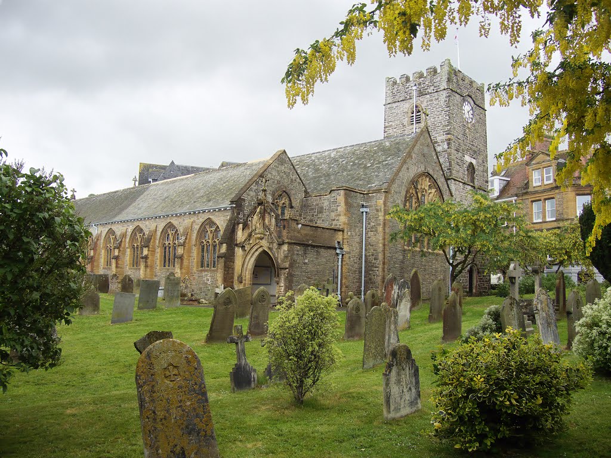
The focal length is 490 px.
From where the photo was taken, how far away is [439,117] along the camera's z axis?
36.0 meters

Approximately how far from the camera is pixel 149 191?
38188mm

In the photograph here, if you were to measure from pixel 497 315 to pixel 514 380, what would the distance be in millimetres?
6333

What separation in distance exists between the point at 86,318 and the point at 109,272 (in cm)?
1935

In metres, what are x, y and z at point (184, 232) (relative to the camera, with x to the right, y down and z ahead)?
(-6.99, 0.22, 28.56)

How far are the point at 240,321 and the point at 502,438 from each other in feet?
40.4

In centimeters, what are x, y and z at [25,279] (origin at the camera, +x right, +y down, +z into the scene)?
(-319, 58, 563)

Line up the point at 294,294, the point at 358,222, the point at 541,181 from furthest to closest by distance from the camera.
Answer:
the point at 541,181 → the point at 358,222 → the point at 294,294

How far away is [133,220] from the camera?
3375 centimetres

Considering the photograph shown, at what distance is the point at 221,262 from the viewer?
23.7m

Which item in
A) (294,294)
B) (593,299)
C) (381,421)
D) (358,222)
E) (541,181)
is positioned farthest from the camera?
(541,181)

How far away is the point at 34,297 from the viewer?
5.76 metres

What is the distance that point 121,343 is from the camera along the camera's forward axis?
529 inches

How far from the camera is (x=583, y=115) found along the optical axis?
18.5ft

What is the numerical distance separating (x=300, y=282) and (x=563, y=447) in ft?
54.3

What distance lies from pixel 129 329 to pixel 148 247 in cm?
1640

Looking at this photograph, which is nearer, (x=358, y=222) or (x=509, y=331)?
(x=509, y=331)

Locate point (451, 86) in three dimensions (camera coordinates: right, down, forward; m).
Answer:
(10.71, -10.44, 36.06)

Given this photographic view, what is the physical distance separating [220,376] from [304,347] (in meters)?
3.30

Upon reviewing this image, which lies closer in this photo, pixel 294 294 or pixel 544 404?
pixel 544 404

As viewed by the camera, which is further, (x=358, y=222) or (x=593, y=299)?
(x=358, y=222)

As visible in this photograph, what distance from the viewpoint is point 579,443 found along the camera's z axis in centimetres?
606

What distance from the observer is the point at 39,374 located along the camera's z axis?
34.3ft
